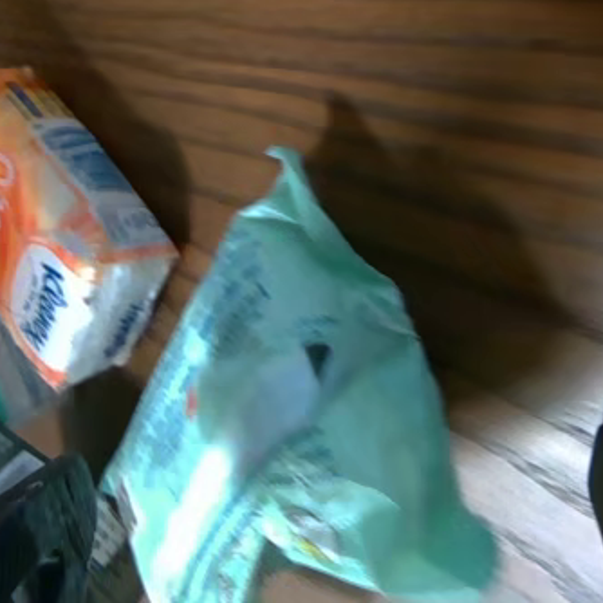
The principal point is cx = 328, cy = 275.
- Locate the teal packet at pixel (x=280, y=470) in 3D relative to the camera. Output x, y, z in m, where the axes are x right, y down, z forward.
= (-0.008, 0.031, 0.093)
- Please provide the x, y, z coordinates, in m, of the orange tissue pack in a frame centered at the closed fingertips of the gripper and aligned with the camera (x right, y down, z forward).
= (-0.060, -0.044, 0.035)
